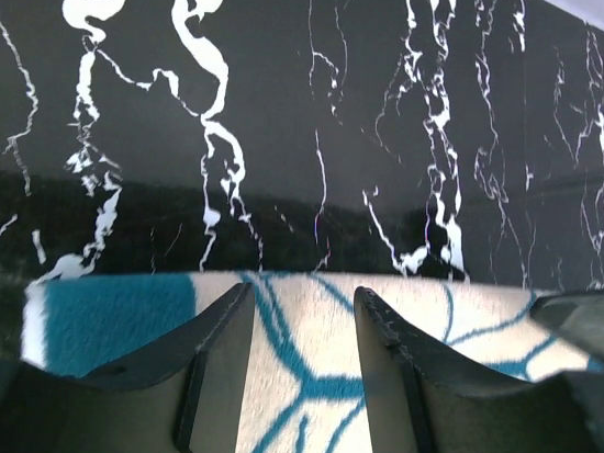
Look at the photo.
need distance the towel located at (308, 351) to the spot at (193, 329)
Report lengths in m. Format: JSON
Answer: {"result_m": 0.091}
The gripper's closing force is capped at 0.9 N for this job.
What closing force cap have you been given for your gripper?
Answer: 0.9 N
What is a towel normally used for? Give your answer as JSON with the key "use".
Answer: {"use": "drying or wiping things"}
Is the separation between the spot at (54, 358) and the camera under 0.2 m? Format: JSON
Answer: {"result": true}
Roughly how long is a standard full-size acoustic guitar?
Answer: About 1 metre
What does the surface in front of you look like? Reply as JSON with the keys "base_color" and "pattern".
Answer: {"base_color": "black", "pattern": "white marble-like veins"}
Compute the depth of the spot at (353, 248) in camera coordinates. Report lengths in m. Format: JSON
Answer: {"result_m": 0.213}
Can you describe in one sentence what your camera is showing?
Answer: My two dark gripper fingers are over a fluffy cream cloth with teal lines and a teal patch, which lies on a black surface with white vein-like streaks.
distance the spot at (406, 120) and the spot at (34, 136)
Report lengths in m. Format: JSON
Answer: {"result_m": 0.176}
